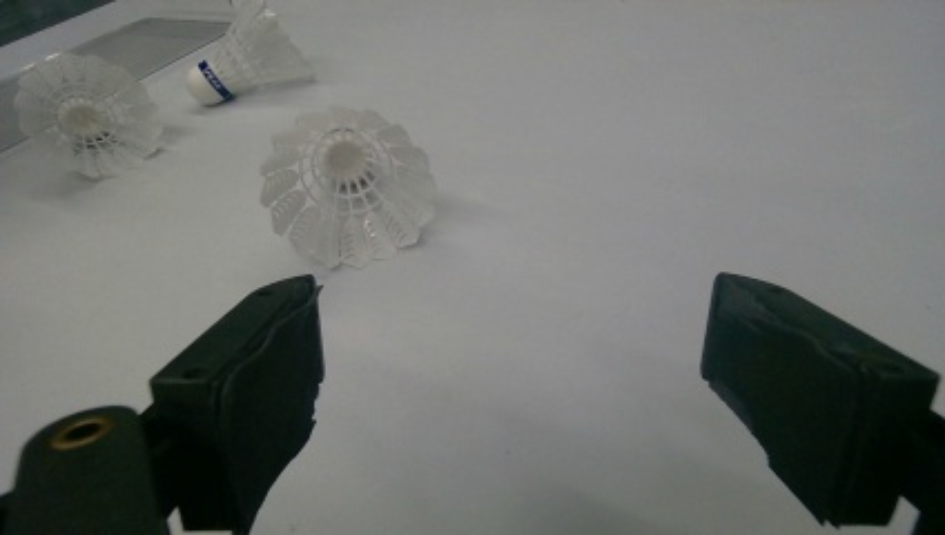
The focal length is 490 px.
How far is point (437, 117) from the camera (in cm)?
28.2
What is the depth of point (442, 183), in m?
0.234
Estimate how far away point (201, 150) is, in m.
0.288
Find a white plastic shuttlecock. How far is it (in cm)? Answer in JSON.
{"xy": [348, 188], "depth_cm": 18.9}
